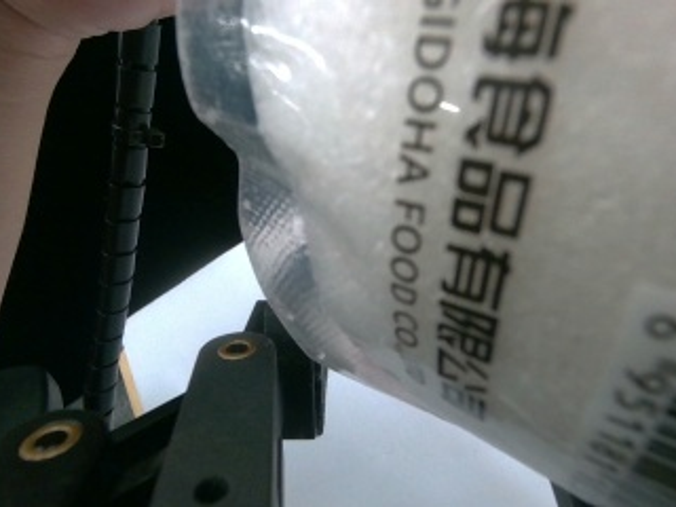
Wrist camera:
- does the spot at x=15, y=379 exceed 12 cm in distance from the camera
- yes
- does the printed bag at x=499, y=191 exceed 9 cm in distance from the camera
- no
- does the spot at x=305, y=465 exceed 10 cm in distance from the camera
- yes
